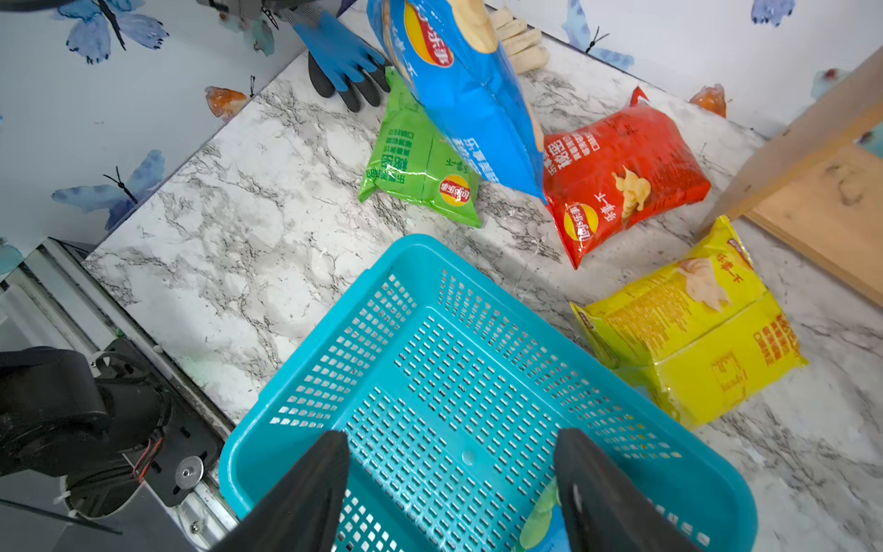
Input: If the yellow bag located at (x=694, y=334) were slid straight up to the top edge of the photo, would it still be in the left half?
Output: No
Input: Cropping away the half of the image with the yellow bag located at (x=694, y=334), which half would be kept, left or right?
Output: Left
